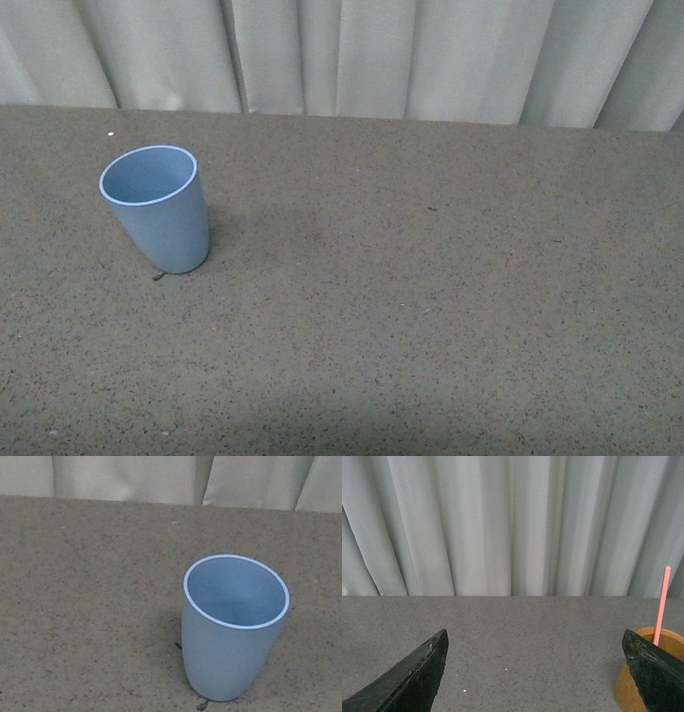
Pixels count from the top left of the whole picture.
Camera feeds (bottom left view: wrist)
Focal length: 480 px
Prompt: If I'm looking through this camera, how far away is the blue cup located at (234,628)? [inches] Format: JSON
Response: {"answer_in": 12.7}

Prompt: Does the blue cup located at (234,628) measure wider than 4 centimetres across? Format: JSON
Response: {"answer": true}

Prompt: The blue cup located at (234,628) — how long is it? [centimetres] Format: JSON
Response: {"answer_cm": 11.6}

